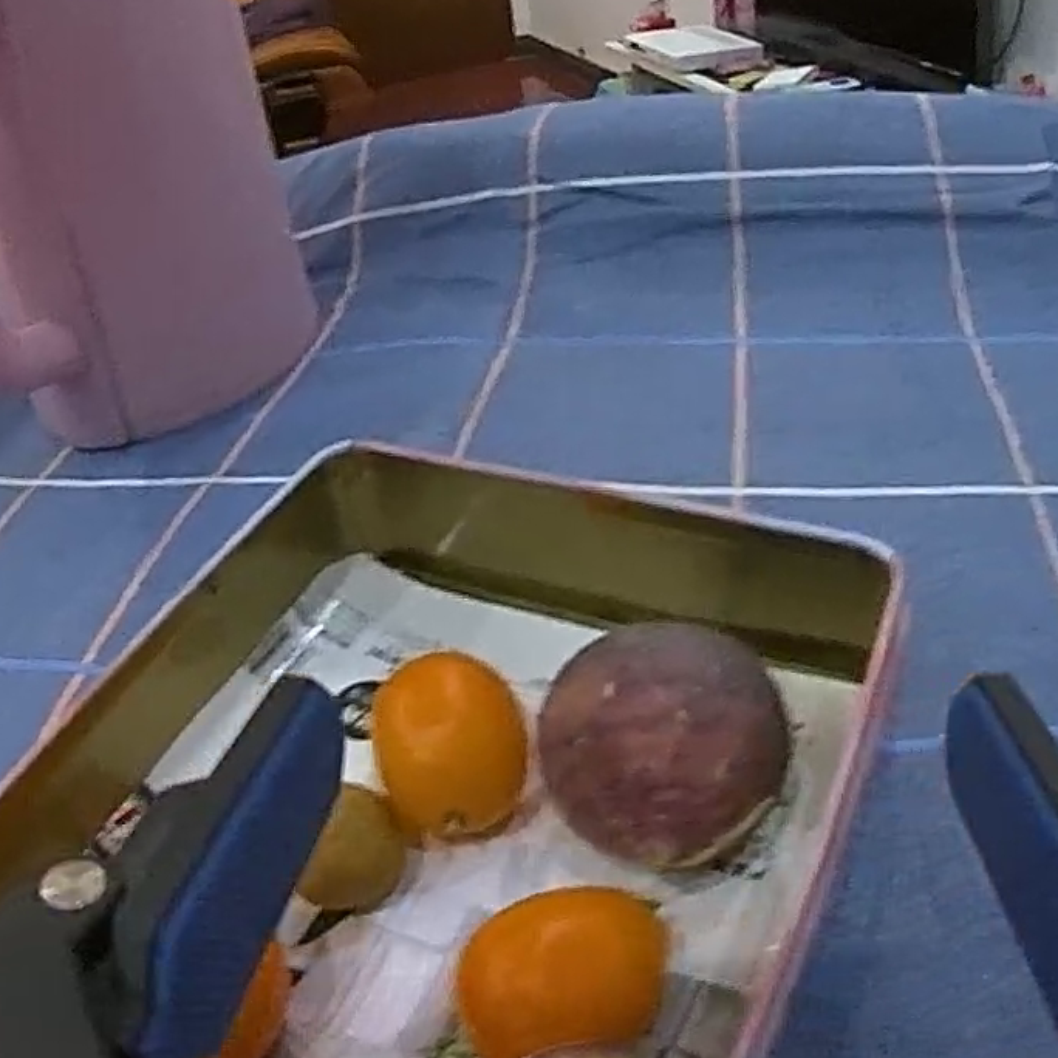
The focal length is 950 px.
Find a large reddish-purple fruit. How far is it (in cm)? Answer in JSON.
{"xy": [662, 744], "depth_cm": 16.0}
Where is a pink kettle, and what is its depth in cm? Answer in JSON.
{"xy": [87, 158], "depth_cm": 28.2}
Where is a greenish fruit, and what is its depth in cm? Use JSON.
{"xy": [354, 845], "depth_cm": 17.1}
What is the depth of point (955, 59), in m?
1.542
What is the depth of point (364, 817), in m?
0.175
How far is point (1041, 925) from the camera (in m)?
0.077
